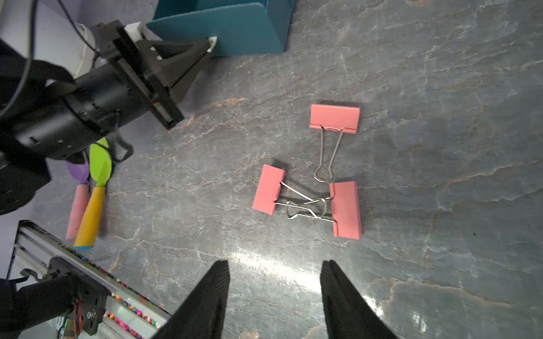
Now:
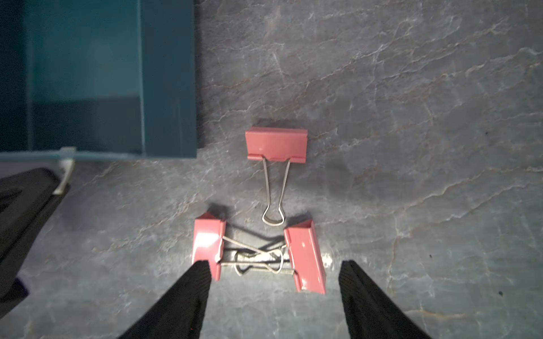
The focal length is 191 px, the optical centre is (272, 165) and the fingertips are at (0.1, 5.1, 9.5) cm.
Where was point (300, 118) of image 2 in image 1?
[355, 101]
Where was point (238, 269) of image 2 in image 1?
[287, 214]
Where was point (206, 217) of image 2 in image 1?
[270, 166]
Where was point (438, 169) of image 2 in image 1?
[487, 150]
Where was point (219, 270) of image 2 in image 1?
[272, 212]
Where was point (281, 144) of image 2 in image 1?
[338, 116]
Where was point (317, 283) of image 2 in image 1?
[354, 237]
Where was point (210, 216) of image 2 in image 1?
[273, 167]
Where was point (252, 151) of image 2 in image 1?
[313, 121]
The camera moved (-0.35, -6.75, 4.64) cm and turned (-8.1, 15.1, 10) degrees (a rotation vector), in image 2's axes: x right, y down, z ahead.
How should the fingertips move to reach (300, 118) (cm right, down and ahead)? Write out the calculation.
Same point in image 1: (355, 101)
Lens distortion: small
With the camera's turn undone = (355, 101) rotated by (8.1, -15.1, -10) degrees = (289, 66)
Parallax in y = 66 - 118 = -52 px
Pixels from centre = 66 - 165 = -99 px
Depth = (focal length · move down - pixels from centre · move ahead) / parallax = (191 · (-6.75) - (-99) · 4.64) / (-52) = (-1289.25 - (-459.36)) / (-52) = -829.89 / (-52) = 16.0 cm
Right of the camera ≈ 2.3 cm
Down from the camera ≈ -3.7 cm
From the fingertips = (right, down, depth) - fingertips = (2.3, -3.7, 16.0) - (0.1, 5.1, 9.5) = (2.2, -8.8, 6.5) cm
Between the fingers? no
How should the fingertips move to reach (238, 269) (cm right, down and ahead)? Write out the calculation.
Same point in image 1: (287, 214)
Lens distortion: small
With the camera's turn undone = (287, 214) rotated by (8.1, -15.1, -10) degrees = (243, 187)
Parallax in y = 187 - 269 = -82 px
Pixels from centre = 187 - 165 = 22 px
Depth = (focal length · move down - pixels from centre · move ahead) / parallax = (191 · (-6.75) - 22 · 4.64) / (-82) = (-1289.25 - 102.08) / (-82) = -1391.33 / (-82) = 17.0 cm
Right of the camera ≈ -3.1 cm
Down from the camera ≈ 8.7 cm
From the fingertips = (right, down, depth) - fingertips = (-3.1, 8.7, 17.0) - (0.1, 5.1, 9.5) = (-3.2, 3.6, 7.5) cm
Between the fingers? no
